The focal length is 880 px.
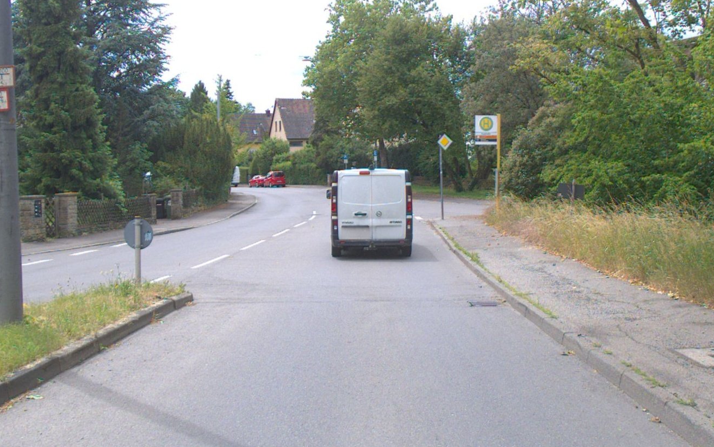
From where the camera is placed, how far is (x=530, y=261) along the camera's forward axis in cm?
1637

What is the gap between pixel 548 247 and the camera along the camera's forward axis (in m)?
19.1

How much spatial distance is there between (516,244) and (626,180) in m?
2.86

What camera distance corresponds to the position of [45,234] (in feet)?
91.4

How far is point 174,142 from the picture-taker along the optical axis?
4728cm

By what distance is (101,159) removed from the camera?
33139 mm

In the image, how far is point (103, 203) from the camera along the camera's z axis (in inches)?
1246

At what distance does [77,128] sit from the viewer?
32.7 meters

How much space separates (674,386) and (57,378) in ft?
15.7

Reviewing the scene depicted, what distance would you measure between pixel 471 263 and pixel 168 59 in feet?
113

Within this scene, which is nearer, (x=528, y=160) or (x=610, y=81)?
(x=610, y=81)

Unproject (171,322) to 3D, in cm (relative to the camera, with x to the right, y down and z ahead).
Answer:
(-216, 109, 1034)

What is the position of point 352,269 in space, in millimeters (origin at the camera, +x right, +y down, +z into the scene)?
(-79, 836, 16837)

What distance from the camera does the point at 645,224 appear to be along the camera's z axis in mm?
14779

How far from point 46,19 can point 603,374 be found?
94.8ft

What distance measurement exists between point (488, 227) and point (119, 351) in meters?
19.4

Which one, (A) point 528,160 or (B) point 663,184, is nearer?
(B) point 663,184

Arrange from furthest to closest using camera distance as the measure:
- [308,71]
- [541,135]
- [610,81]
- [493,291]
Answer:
[308,71]
[541,135]
[610,81]
[493,291]

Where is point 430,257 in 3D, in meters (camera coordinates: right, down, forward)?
(1.62, 0.72, 19.18)

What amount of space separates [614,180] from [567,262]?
13.4 ft

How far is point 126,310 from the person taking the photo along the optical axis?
9992mm

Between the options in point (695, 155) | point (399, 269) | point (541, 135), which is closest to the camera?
point (399, 269)

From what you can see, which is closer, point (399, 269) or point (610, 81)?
point (399, 269)
